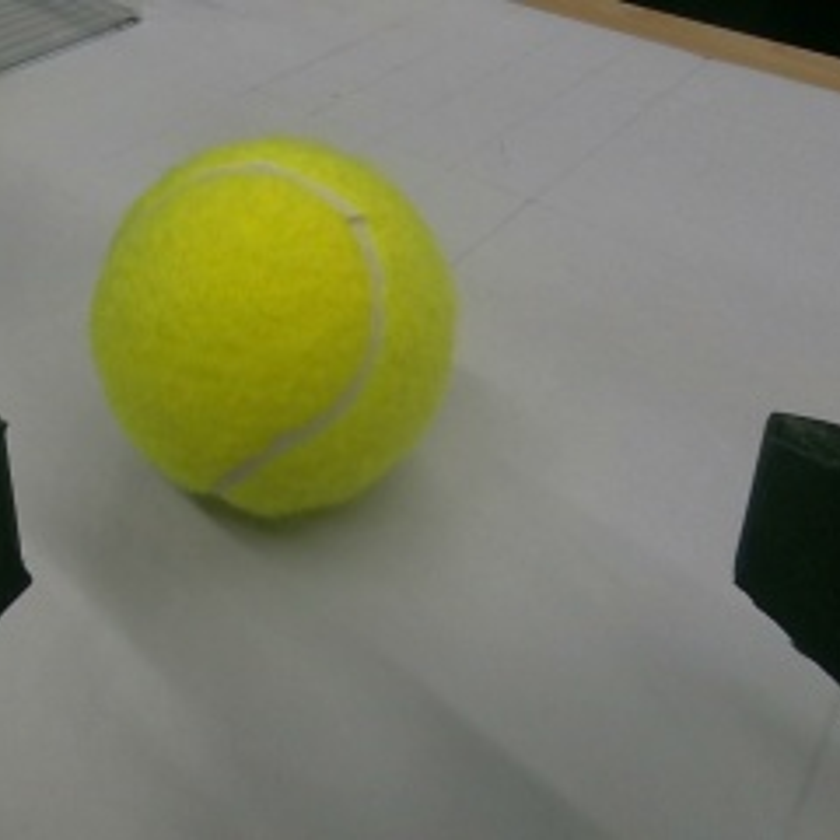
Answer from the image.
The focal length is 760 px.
In this image, the depth of the tennis ball near (271, 327) is roughly 4 in.
